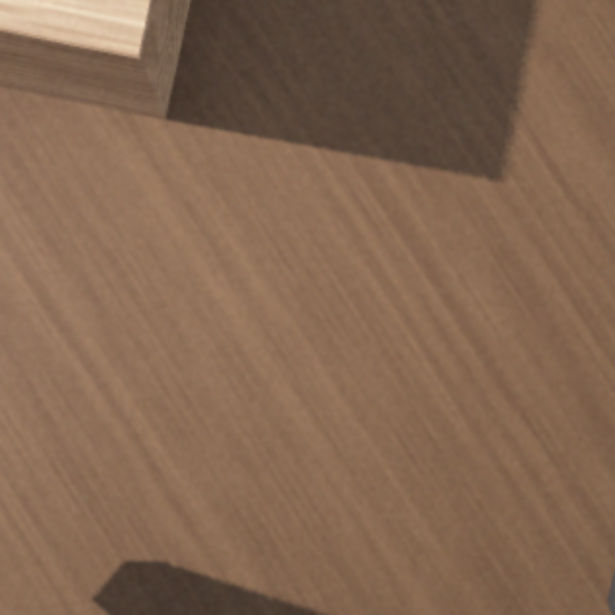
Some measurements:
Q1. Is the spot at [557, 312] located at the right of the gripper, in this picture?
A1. Yes.

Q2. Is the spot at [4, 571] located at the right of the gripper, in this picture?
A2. No.

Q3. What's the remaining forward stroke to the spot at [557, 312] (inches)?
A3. 1.0 in along the approach axis.

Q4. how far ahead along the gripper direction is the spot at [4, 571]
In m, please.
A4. About 0.010 m.

